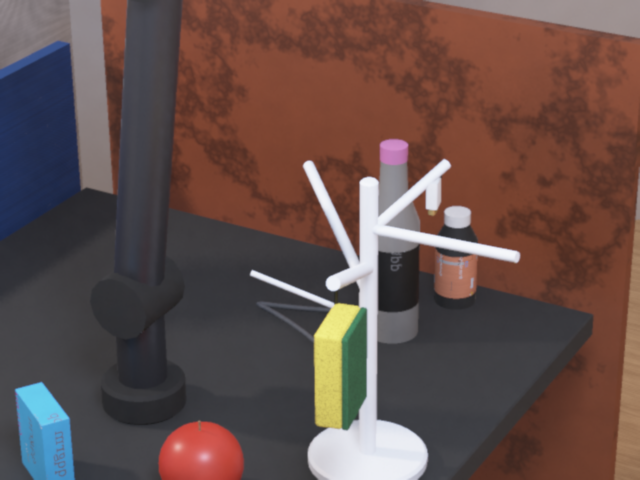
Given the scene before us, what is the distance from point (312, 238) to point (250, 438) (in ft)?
1.75

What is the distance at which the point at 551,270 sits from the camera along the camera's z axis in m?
2.15

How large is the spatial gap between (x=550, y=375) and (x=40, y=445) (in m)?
0.59

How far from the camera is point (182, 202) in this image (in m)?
2.40

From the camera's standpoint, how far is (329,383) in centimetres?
155.1

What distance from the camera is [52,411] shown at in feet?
5.61

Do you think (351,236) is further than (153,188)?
Yes

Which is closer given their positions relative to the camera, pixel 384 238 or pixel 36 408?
pixel 36 408

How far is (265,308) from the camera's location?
2061mm

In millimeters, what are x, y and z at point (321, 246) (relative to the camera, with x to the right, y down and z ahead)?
(2, 8, 2212)

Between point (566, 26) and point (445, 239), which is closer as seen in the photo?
point (445, 239)

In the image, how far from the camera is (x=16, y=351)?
1986mm

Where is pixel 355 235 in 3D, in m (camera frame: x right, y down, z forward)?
(0.046, -0.006, 2.274)

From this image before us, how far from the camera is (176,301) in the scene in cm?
183.6

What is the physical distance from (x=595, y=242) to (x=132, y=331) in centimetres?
60.5

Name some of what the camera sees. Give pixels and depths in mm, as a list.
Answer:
- sponge (340, 366): 1541 mm
- plug (433, 196): 1690 mm

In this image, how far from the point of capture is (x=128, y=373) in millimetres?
1842

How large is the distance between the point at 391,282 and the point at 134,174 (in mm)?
367
